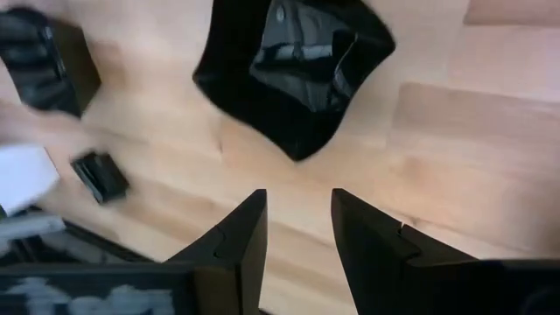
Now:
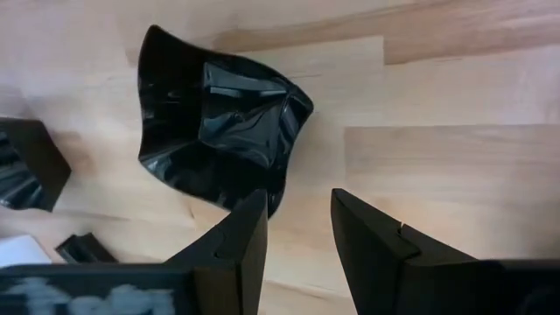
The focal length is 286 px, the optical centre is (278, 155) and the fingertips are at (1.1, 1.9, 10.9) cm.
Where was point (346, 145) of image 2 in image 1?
[399, 99]
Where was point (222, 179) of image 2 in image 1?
[267, 117]
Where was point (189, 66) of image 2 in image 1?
out of view
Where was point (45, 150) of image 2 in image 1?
[79, 58]
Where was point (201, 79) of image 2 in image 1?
[269, 6]
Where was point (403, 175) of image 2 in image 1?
[444, 138]
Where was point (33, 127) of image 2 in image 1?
[72, 31]
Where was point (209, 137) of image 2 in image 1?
[261, 70]
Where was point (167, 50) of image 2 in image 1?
out of view
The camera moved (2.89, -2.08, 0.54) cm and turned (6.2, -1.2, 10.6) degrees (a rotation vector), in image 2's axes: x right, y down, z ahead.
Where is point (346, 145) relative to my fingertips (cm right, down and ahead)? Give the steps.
In image 1: (399, 99)
Lens distortion: small
Without the rotation = (399, 99) rotated by (-6.2, 1.2, -10.6) degrees = (394, 109)
Parallax in x = 394 - 346 = 48 px
Pixels from centre = 394 - 278 = 116 px
Depth = (focal length * move right - pixels from centre * move ahead) / parallax = (286 * 2.89 - 116 * 0.54) / 48 = (826.54 - 62.64) / 48 = 763.9 / 48 = 15.9 cm
Right of the camera = (x - centre x) * depth / focal length = (346 - 278) * 15.9 / 286 = 3.8 cm
Down from the camera = (y - centre y) * depth / focal length = (145 - 155) * 15.9 / 286 = -0.6 cm
Offset = (right, down, depth) - fingertips = (3.8, -0.6, 15.9) - (1.1, 1.9, 10.9) = (2.7, -2.5, 5.0) cm
Is that point where the fingertips would close? no
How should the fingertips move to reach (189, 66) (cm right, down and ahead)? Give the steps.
In image 1: out of view, so can't triangulate
Depth by eye ≈ 14.1 cm
Right of the camera = (x - centre x) * depth / focal length = (189 - 278) * 14.1 / 286 = -4.4 cm
Down from the camera = (y - centre y) * depth / focal length = (66 - 155) * 14.1 / 286 = -4.4 cm
Offset = (right, down, depth) - fingertips = (-4.4, -4.4, 14.1) - (1.1, 1.9, 10.9) = (-5.5, -6.3, 3.2) cm
Is that point where the fingertips would close? no
